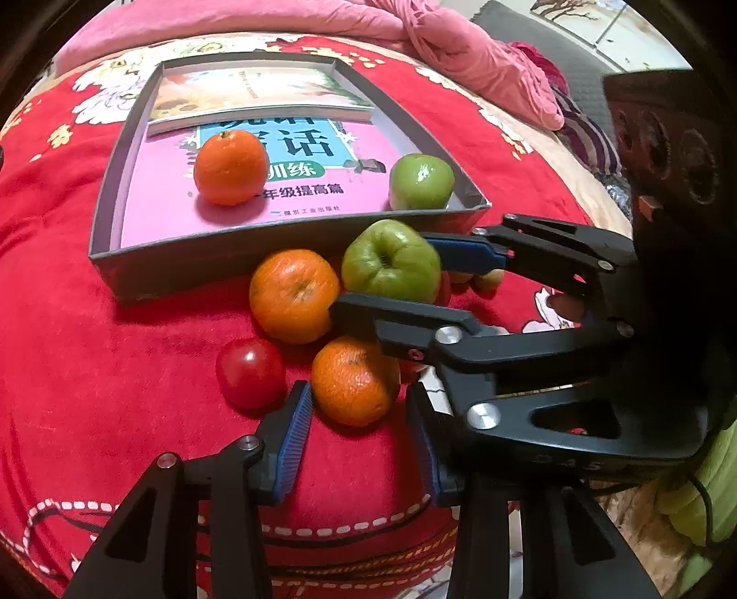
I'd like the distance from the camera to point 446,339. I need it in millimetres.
79mm
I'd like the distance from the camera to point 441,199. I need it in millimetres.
148mm
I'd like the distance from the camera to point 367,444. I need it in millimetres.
117mm
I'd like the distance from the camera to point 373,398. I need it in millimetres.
107mm
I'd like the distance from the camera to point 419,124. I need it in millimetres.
200mm
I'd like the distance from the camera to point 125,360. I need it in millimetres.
87mm
